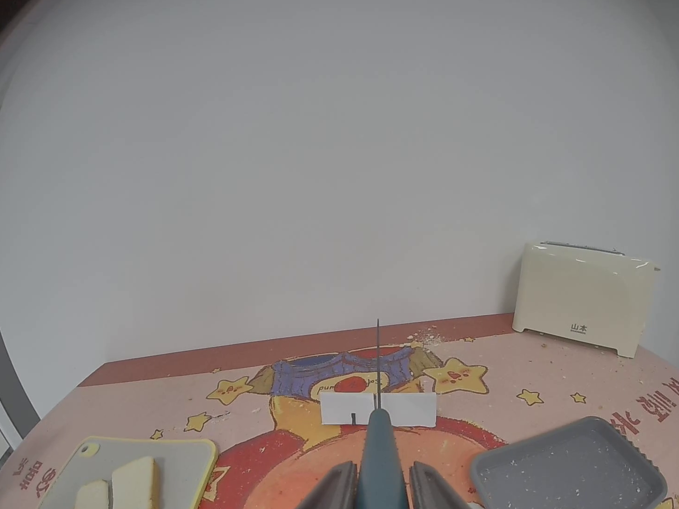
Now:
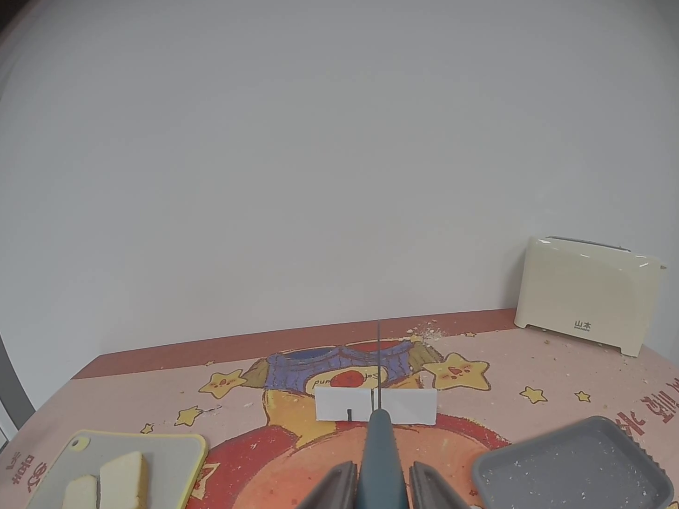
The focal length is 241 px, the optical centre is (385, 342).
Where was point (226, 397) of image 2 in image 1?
[233, 403]
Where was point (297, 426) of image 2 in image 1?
[303, 430]
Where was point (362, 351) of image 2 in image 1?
[364, 357]
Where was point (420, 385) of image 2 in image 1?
[420, 389]
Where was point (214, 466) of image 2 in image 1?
[225, 469]
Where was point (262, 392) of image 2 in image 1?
[268, 398]
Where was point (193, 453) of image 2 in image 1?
[203, 457]
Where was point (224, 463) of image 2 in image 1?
[234, 466]
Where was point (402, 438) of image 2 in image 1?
[402, 440]
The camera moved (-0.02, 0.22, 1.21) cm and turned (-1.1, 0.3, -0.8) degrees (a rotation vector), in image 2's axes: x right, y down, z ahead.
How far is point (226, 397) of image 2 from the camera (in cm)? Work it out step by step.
In image 1: (233, 403)
Lens distortion: too large to triangulate
Depth by eye ≈ 25.8 cm
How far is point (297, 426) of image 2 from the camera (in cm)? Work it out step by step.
In image 1: (303, 430)
Lens distortion: small
With the camera's turn undone = (303, 430) rotated by (1.1, -0.3, 0.8) degrees = (301, 424)
Shift in x = 301 − 297 = 4 px, too small to triangulate
Depth by eye ≈ 21.9 cm
